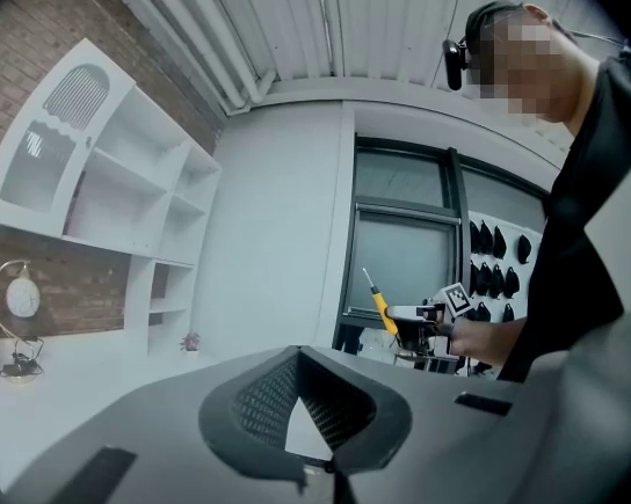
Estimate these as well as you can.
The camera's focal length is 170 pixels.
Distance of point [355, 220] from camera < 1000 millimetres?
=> no
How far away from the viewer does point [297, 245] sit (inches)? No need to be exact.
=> It's roughly 41 inches from the lens.
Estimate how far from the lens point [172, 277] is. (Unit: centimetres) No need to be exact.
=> It's roughly 89 centimetres from the lens.
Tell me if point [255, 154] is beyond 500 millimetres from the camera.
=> yes
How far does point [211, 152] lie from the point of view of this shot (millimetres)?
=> It's roughly 1275 millimetres from the lens.
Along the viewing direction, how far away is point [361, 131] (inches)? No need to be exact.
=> The camera is 56 inches from point [361, 131].
